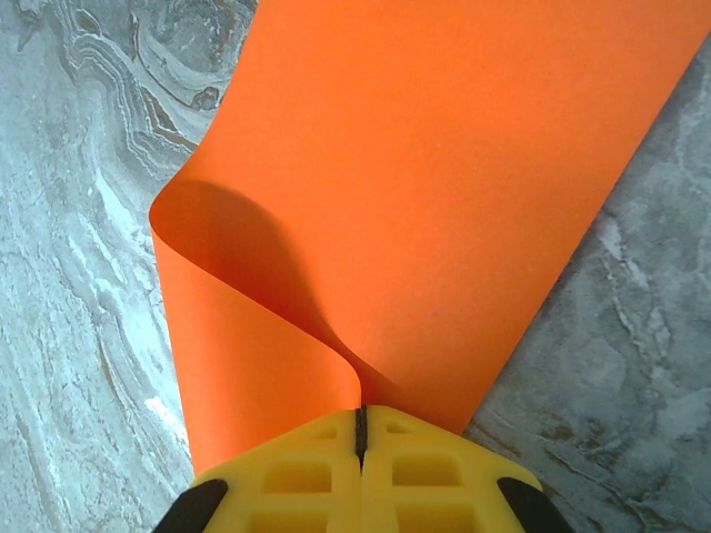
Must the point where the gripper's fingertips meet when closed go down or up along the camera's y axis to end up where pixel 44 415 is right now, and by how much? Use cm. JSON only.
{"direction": "down", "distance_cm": 1.8}

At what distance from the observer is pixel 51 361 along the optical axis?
6.03 inches

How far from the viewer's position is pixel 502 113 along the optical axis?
80 millimetres

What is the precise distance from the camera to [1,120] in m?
0.170

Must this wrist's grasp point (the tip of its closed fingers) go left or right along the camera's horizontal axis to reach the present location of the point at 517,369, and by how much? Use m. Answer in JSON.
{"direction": "right", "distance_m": 0.030}

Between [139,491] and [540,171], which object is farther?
[139,491]

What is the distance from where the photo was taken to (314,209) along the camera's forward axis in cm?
9.9

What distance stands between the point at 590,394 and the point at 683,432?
0.014 meters

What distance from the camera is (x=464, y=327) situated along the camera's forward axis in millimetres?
85

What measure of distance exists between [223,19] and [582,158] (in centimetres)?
10.0

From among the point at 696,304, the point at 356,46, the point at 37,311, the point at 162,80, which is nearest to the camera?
the point at 696,304

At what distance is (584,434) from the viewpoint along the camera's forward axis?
7.8 centimetres

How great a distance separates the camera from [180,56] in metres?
0.125

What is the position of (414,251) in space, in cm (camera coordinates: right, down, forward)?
(1.2, -0.3, 8.9)

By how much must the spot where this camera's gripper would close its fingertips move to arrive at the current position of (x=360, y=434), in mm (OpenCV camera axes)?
(0, -5, -16)

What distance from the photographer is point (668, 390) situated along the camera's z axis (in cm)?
7.2

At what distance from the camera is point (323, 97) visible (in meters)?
0.098

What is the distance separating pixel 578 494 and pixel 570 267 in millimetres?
41

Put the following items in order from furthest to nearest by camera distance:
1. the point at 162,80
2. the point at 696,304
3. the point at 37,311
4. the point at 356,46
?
the point at 37,311, the point at 162,80, the point at 356,46, the point at 696,304

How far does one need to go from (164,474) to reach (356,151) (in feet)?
0.354

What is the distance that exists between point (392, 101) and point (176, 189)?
0.064 meters

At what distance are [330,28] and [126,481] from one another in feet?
0.469

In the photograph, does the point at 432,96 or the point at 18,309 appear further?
the point at 18,309

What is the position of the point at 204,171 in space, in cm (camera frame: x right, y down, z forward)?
(-4.0, -2.5, 11.4)

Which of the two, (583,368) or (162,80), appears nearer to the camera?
(583,368)

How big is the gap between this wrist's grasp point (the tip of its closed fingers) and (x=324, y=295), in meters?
0.030

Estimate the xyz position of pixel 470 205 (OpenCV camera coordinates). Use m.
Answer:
(0.022, -0.012, 0.083)
